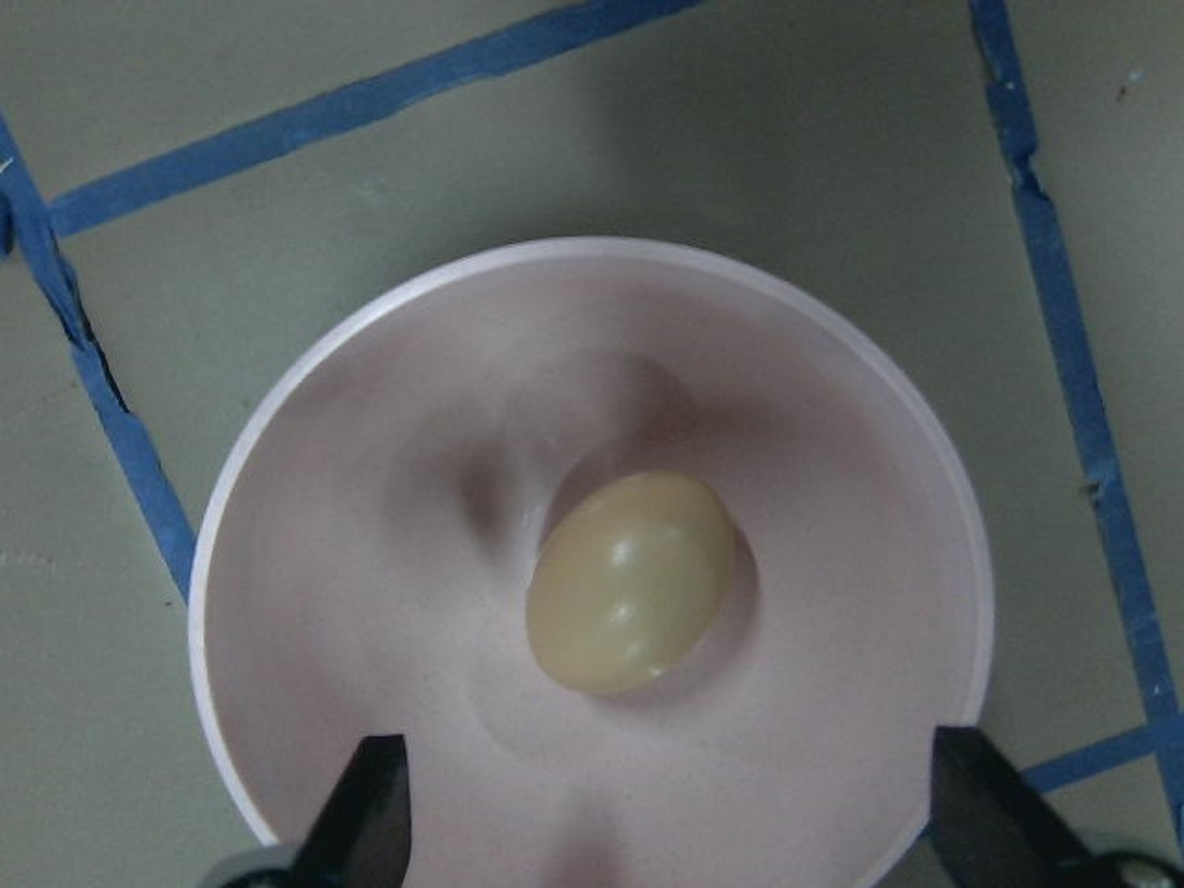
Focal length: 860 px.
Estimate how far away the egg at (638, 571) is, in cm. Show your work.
True size ≈ 5.6 cm
Opposite edges: (542, 668), (715, 495)
Apparent size = √((715 − 542)² + (668 − 495)²) = 245 px
Distance = focal length × true size / apparent size = 860 × 5.6 / 245 = 19.7 cm
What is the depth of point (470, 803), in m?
0.208
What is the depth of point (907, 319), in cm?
22.2
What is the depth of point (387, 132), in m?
0.207
